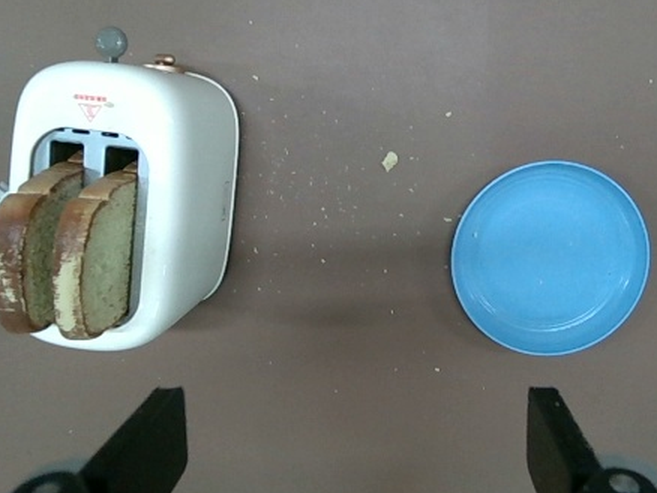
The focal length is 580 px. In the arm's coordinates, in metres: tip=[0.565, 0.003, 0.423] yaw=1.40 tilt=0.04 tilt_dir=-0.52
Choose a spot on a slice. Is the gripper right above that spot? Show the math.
Slice: pixel (27, 215)
Where the gripper would land: (391, 186)
Error right in the image ≈ -0.226 m
Error up in the image ≈ 0.019 m (measured parallel to the ground, though from here the point appears below the landing spot)
Image right, in the arm's axes = (cos(yaw), sin(yaw)) = (cos(1.40), sin(1.40)) = (0.170, 0.985)
Image up, in the arm's axes = (-sin(yaw), cos(yaw)) = (-0.985, 0.170)
Move = error right × image right + error up × image up = -0.226 × (0.170, 0.985) + 0.019 × (-0.985, 0.170) = (-0.057, -0.219) m
Target = tip + move = (0.565, 0.003) + (-0.057, -0.219) = (0.508, -0.216) m
Length of the move = √((-0.057)² + (-0.219)²) = 0.226 m
Lined up (within 0.02 m)? 0.226 ≥ 0.02, so no
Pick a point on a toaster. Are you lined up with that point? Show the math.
Toaster: pixel (161, 117)
Where the gripper would land: (391, 186)
Error right in the image ≈ -0.166 m
Error up in the image ≈ 0.078 m
Image right, in the arm's axes = (cos(yaw), sin(yaw)) = (cos(1.40), sin(1.40)) = (0.170, 0.985)
Image up, in the arm's axes = (-sin(yaw), cos(yaw)) = (-0.985, 0.170)
Move = error right × image right + error up × image up = -0.166 × (0.170, 0.985) + 0.078 × (-0.985, 0.170) = (-0.105, -0.150) m
Target = tip + move = (0.565, 0.003) + (-0.105, -0.150) = (0.460, -0.147) m
Length of the move = √((-0.105)² + (-0.150)²) = 0.183 m
Lined up (within 0.02 m)? 0.183 ≥ 0.02, so no
